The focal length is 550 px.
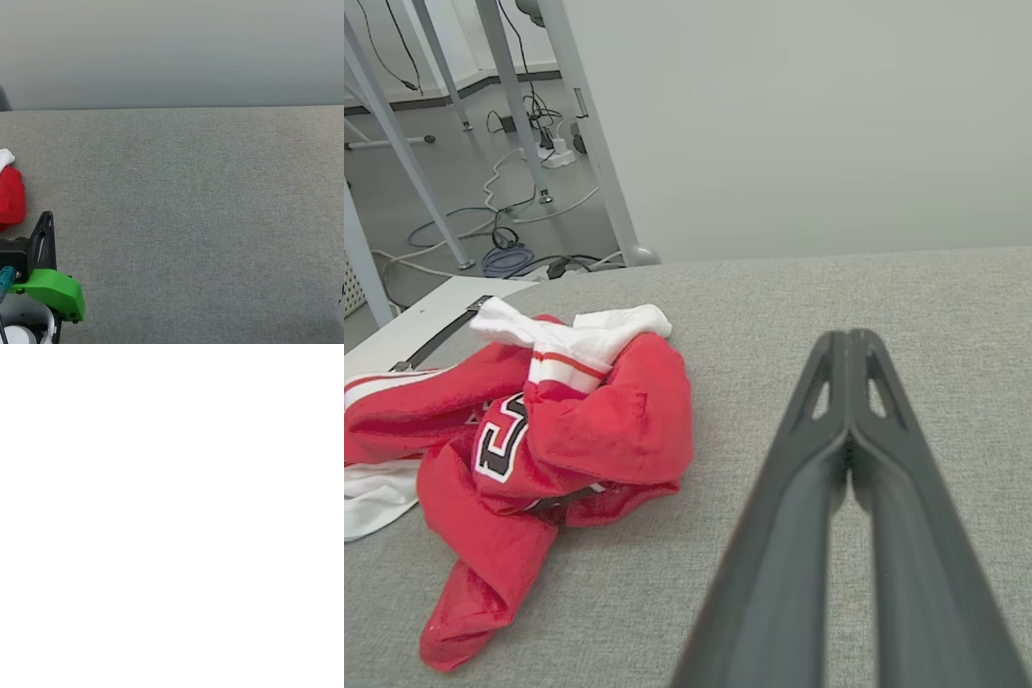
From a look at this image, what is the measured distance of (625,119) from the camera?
0.676 metres

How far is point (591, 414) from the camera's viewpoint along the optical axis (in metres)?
0.231

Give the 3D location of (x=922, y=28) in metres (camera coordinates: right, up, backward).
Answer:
(0.234, 0.326, -0.507)

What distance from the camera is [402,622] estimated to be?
28.5cm

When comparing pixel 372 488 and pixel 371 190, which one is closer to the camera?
pixel 372 488

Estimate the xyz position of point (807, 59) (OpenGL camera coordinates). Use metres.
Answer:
(0.125, 0.308, -0.565)

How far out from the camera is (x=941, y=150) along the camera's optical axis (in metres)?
0.579

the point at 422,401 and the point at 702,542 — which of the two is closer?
the point at 702,542

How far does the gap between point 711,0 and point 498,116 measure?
2241mm

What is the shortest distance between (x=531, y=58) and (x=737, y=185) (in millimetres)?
2757

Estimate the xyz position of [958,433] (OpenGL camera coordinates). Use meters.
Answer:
(0.139, -0.048, -0.265)

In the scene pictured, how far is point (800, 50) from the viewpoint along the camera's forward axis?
1.835 ft

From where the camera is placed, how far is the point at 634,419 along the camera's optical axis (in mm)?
229

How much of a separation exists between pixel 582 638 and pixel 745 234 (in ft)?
1.849

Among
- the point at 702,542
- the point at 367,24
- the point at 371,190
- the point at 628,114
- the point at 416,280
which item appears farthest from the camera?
the point at 367,24

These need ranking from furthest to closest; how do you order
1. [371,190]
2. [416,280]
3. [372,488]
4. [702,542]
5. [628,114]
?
[371,190] > [416,280] > [628,114] > [372,488] > [702,542]

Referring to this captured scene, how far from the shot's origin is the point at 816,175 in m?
0.647

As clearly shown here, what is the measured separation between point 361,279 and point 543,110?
153.7 cm

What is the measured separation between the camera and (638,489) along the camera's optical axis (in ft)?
0.952

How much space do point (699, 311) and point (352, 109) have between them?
119.01 inches

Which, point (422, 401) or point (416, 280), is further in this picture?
point (416, 280)

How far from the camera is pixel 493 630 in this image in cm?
25.5

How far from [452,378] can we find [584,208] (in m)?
1.387
